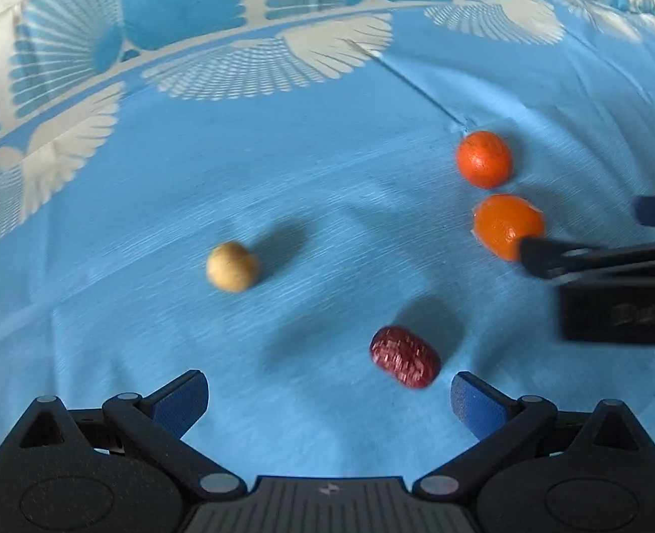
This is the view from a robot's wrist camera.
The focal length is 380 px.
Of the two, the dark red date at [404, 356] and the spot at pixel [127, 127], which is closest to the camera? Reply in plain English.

The dark red date at [404, 356], by the look of it.

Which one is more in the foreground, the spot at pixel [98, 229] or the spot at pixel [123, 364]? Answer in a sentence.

The nearer one is the spot at pixel [123, 364].

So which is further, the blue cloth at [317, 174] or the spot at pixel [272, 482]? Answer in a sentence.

I think the blue cloth at [317, 174].

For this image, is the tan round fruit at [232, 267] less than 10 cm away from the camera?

no

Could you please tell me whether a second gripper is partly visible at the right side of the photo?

Yes, it is.

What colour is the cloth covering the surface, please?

Light blue with white patterns.

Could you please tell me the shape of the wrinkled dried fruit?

It is an elongated oval.

